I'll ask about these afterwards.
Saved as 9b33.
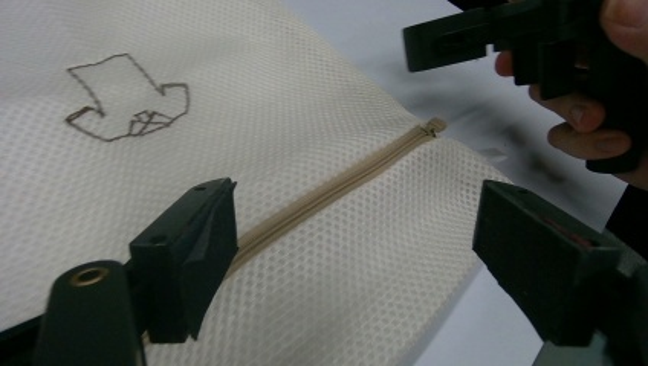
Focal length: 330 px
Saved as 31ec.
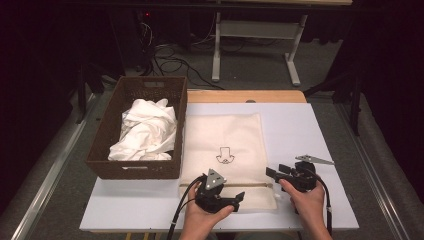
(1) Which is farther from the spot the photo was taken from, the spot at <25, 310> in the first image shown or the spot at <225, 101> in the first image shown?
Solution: spot at <225, 101> in the first image shown
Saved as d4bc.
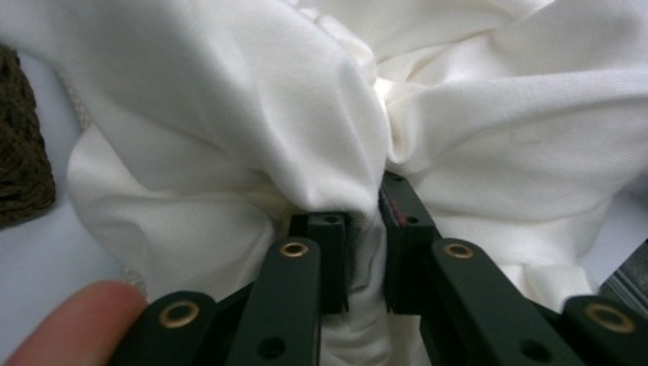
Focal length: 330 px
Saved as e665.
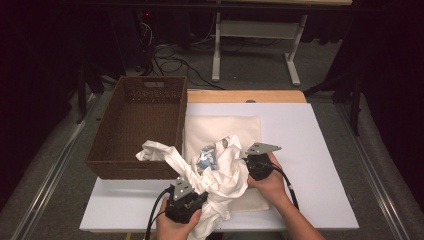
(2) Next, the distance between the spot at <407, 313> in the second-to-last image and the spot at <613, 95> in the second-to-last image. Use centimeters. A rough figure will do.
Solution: 8
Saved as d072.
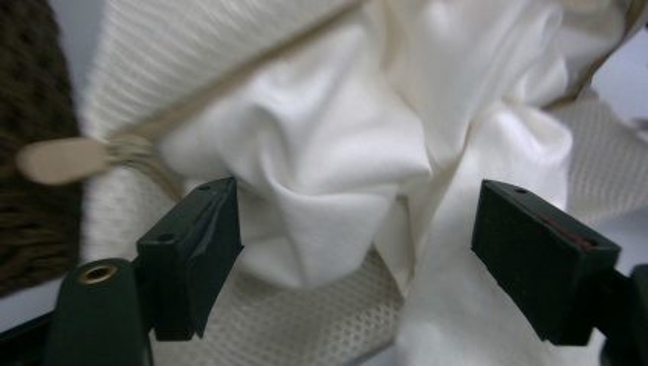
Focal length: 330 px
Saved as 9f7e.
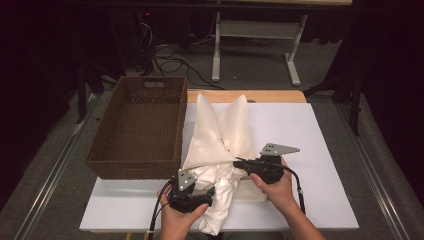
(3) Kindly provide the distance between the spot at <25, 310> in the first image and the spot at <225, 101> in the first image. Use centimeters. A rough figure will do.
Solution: 14
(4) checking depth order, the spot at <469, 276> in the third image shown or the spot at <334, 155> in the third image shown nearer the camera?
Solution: spot at <469, 276> in the third image shown
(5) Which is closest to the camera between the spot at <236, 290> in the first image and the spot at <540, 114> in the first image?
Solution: spot at <236, 290> in the first image
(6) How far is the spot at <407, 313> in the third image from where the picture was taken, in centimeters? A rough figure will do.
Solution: 8
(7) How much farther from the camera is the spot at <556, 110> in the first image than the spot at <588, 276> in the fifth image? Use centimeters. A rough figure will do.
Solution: 14
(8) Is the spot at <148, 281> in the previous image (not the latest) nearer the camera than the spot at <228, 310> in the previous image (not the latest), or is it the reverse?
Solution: spot at <148, 281> in the previous image (not the latest)
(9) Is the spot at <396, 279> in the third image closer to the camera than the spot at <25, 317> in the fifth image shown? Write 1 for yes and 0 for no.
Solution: 1
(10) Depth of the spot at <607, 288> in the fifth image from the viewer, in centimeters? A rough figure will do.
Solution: 6
